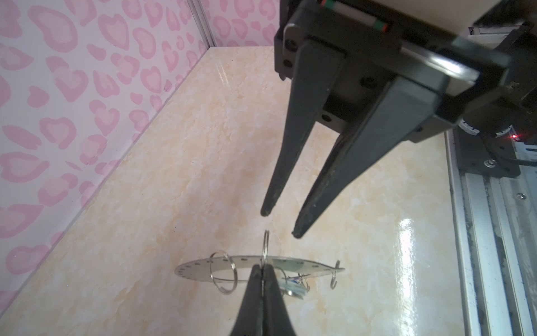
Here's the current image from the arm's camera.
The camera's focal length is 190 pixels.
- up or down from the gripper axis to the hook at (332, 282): Down.
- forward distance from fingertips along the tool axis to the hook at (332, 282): 11 cm.
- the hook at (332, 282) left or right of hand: Right.
